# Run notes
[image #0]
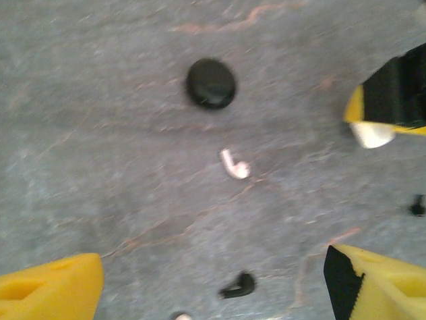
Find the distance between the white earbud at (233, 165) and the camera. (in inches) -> 10.0
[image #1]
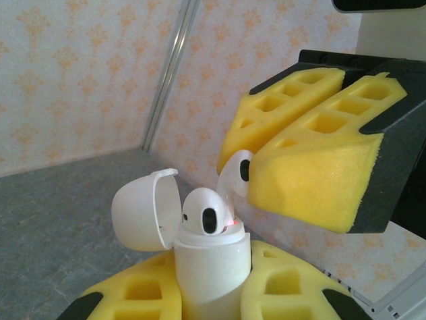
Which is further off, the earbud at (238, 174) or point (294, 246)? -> point (294, 246)
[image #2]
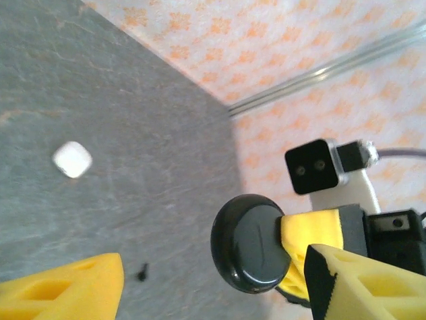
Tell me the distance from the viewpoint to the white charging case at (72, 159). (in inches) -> 14.2
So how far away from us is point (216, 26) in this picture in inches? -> 24.1
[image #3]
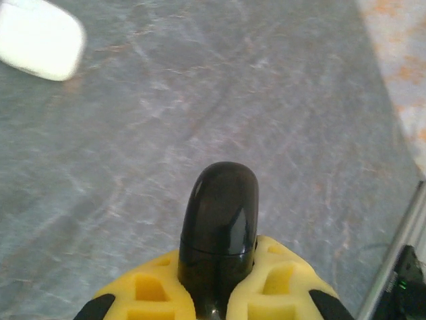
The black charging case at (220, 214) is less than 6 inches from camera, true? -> yes
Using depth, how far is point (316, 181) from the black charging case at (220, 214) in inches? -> 11.5
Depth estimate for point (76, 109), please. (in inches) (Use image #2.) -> 16.1
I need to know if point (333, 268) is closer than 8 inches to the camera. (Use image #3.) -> no
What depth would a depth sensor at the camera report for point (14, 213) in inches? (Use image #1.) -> 20.9
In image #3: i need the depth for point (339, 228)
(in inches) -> 13.6
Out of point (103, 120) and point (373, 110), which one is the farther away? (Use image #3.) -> point (373, 110)
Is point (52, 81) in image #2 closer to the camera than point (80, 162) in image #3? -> no
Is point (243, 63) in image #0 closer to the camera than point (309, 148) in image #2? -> no
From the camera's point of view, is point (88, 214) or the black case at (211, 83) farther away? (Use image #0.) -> black case at (211, 83)
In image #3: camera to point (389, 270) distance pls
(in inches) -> 16.2
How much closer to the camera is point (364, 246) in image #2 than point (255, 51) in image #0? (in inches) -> 5.0
